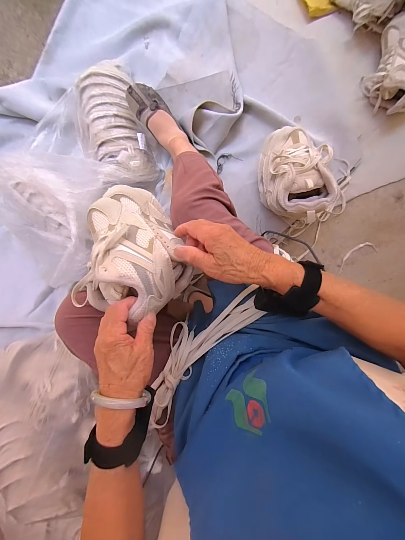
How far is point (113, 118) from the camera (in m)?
0.61
